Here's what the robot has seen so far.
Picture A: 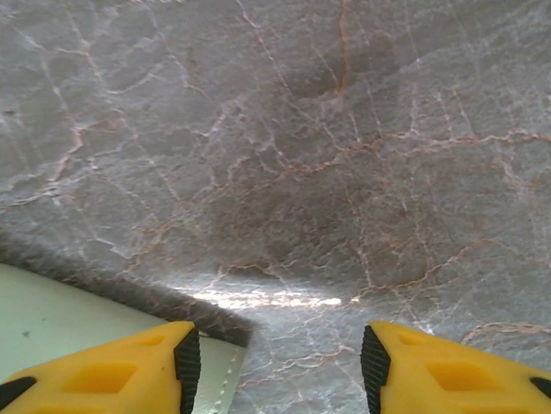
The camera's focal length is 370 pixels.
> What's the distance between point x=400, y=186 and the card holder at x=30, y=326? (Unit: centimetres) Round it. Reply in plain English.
It comes to 11 centimetres.
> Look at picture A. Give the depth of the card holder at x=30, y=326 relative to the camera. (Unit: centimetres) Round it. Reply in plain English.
Estimated at 11 centimetres.
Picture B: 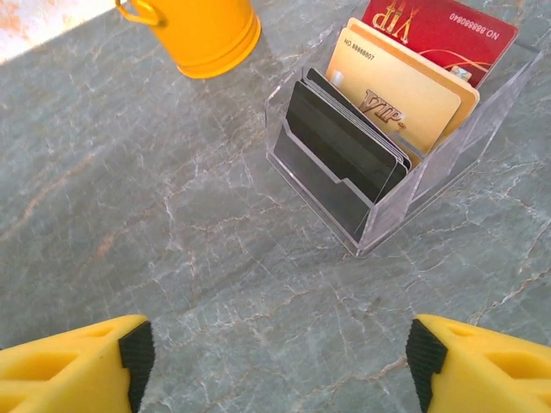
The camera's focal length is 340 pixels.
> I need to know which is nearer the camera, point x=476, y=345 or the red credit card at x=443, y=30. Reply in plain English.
Should be point x=476, y=345.
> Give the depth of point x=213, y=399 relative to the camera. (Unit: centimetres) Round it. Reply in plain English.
That's 19 centimetres.
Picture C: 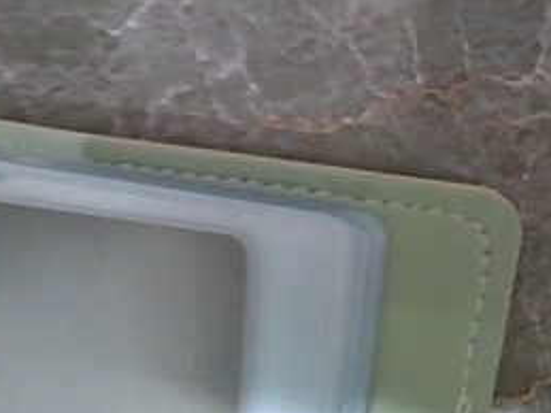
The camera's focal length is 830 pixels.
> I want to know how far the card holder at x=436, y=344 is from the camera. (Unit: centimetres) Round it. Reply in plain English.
11 centimetres from the camera.
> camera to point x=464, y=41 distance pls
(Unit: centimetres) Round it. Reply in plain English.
Estimated at 10 centimetres.
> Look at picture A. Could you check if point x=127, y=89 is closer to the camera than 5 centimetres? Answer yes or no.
No.
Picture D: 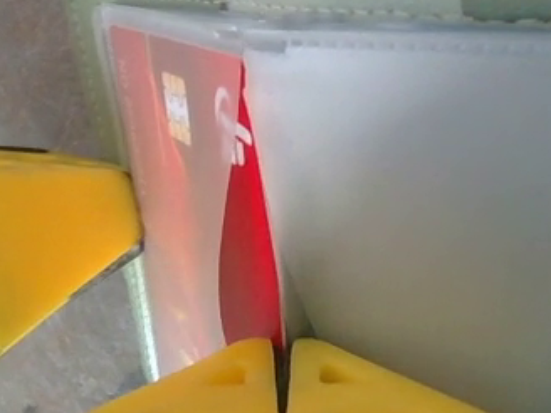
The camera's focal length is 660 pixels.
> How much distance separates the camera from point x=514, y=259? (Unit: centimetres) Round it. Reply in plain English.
Approximately 7 centimetres.
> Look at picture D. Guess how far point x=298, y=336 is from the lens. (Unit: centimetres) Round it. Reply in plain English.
Depth: 10 centimetres.
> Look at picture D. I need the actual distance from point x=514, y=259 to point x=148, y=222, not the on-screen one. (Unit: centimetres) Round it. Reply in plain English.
About 9 centimetres, straight-line.
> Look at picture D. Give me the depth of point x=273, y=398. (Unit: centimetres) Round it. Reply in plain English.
About 8 centimetres.
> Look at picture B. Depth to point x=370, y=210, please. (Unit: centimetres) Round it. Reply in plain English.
Around 17 centimetres.
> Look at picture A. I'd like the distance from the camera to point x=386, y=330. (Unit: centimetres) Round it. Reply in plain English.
Looks like 8 centimetres.
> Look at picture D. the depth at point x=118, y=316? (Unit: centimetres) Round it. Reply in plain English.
The depth is 20 centimetres.
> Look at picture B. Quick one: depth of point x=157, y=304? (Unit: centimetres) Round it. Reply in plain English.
Depth: 23 centimetres.
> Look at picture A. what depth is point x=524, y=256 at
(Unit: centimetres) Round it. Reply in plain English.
About 10 centimetres from the camera.
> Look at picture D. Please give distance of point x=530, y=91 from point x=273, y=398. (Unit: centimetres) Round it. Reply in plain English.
It's about 4 centimetres.
